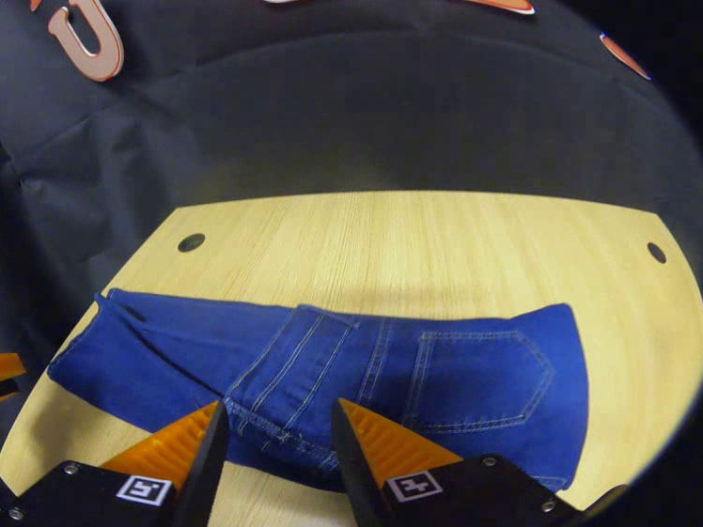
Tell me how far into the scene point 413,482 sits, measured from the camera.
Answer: I'd estimate 0.067 m.
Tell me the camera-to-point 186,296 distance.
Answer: That's 0.359 m.
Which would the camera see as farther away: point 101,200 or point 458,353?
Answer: It would be point 101,200.
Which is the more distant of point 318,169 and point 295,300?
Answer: Farther: point 318,169
